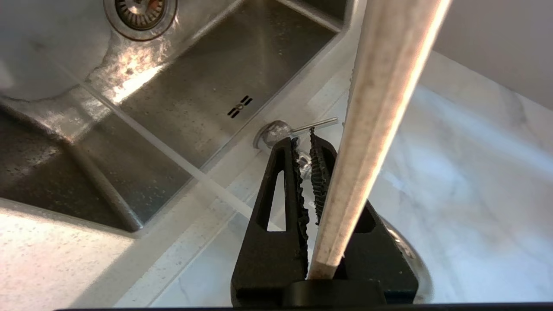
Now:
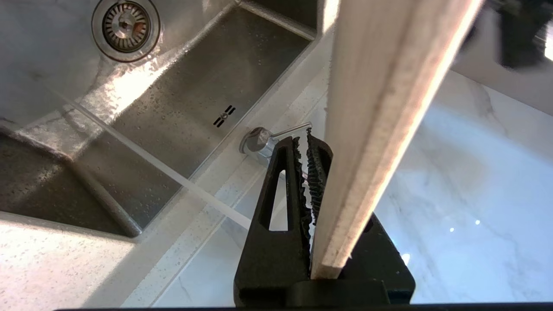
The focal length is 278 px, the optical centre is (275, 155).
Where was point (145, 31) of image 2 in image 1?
[160, 9]
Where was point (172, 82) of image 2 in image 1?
[185, 67]
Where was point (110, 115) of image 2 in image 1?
[117, 98]
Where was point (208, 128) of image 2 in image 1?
[222, 118]
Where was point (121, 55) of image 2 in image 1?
[133, 32]
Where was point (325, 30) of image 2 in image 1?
[352, 22]
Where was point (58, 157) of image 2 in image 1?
[56, 138]
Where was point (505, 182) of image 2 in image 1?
[539, 199]
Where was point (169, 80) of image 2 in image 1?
[182, 65]
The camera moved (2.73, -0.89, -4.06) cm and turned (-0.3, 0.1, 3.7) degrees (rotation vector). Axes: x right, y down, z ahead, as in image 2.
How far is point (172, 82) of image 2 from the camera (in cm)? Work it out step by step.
Same point in image 1: (185, 67)
Lens distortion: small
Corrected for the turn = (185, 67) rotated by (0.3, -0.1, -3.7) degrees = (179, 71)
Parallax in y = 71 − 82 = -11 px
Pixels from centre = 71 − 155 = -84 px
Depth = (focal length × move down − pixels from centre × move ahead) ÷ parallax = (278 × (-0.89) − (-84) × (-4.06)) ÷ (-11) = (-247.42 − 341.04) ÷ (-11) = -588.46 ÷ (-11) = 53.5 cm
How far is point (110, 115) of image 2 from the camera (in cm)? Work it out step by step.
Same point in image 1: (117, 98)
Lens distortion: small
Corrected for the turn = (117, 98) rotated by (0.3, -0.1, -3.7) degrees = (113, 107)
Parallax in y = 107 − 115 = -8 px, too small to triangulate
Estimated depth ≈ 51.0 cm
